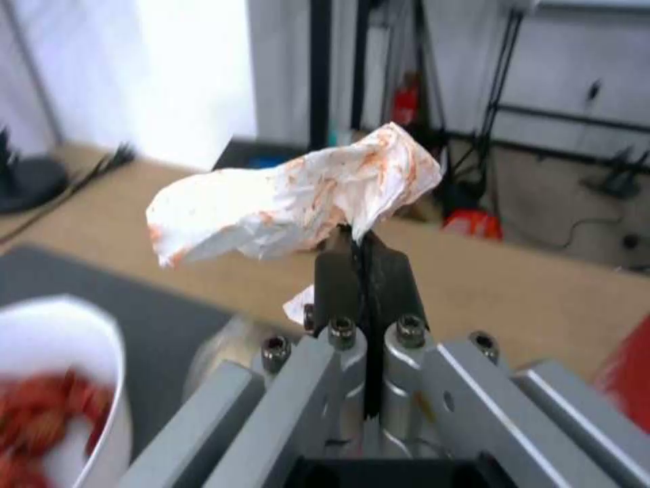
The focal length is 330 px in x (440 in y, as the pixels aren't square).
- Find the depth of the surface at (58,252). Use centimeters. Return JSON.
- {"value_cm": 57.1}
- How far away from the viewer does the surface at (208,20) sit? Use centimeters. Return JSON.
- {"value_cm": 59.9}
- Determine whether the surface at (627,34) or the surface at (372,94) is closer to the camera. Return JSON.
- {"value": "surface at (372,94)"}
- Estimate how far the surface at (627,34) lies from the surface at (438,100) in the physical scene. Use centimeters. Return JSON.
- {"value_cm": 123.5}
